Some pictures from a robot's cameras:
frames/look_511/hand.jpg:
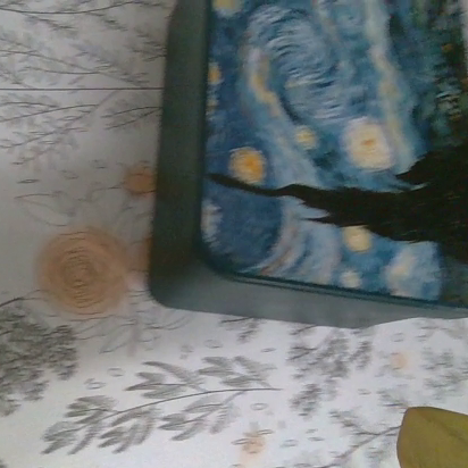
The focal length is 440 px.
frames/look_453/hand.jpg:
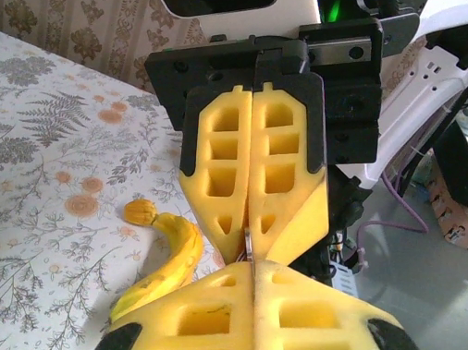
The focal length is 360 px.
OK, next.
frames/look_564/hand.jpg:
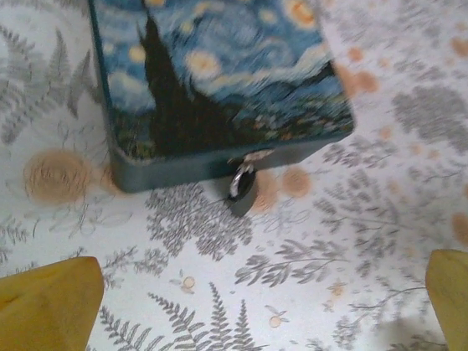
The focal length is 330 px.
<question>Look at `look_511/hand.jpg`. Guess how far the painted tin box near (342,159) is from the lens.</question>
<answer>About 0.163 meters</answer>
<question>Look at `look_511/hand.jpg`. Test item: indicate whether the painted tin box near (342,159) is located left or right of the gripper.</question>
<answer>Right</answer>
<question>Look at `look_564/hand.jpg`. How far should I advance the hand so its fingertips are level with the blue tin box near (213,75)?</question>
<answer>About 0.141 meters</answer>
